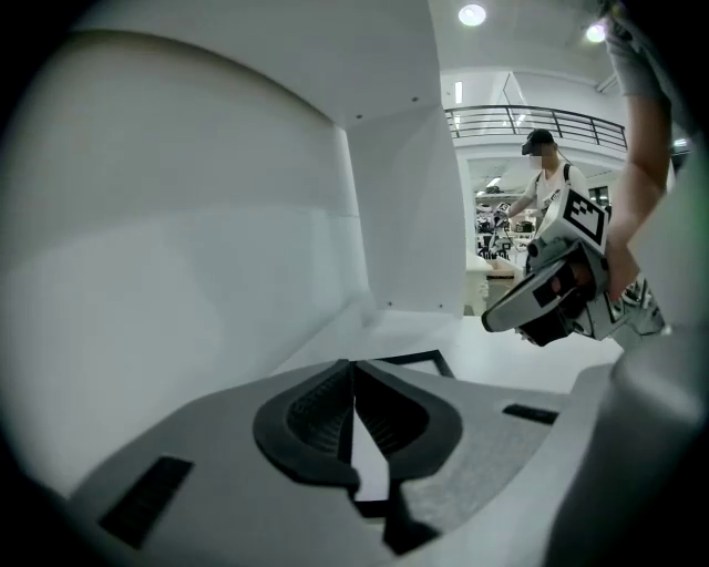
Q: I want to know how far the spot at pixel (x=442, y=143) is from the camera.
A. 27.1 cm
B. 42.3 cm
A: A.
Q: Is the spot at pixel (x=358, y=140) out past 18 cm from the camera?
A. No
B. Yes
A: B.
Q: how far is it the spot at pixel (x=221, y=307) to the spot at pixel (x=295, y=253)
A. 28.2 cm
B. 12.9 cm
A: B.
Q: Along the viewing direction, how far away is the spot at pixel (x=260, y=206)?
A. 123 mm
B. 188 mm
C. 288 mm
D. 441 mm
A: B.
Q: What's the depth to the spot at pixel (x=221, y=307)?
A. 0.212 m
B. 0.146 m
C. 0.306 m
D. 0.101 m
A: B.
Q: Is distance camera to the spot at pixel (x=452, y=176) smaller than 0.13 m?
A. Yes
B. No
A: B.
